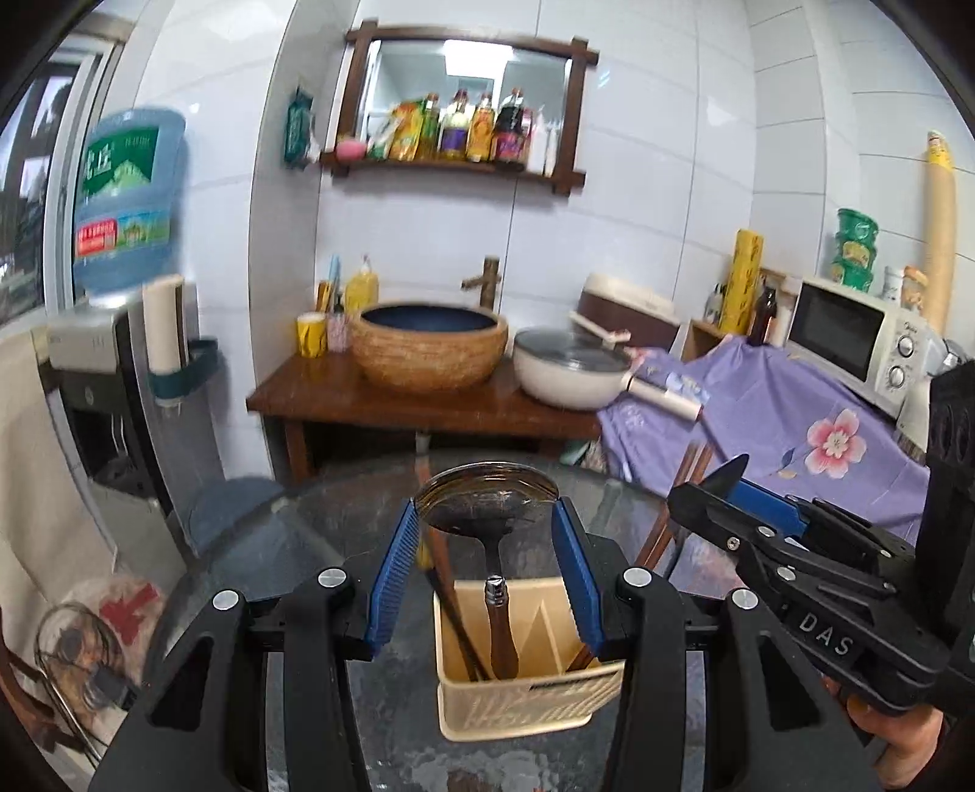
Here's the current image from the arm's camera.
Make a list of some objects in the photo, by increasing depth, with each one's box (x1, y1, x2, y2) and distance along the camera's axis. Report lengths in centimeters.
1. beige plastic utensil holder: [433, 578, 624, 741]; 17.3 cm
2. round wooden sink basin: [350, 302, 508, 394]; 72.2 cm
3. white pan with lid: [513, 328, 701, 421]; 75.3 cm
4. yellow cup: [296, 313, 327, 358]; 92.8 cm

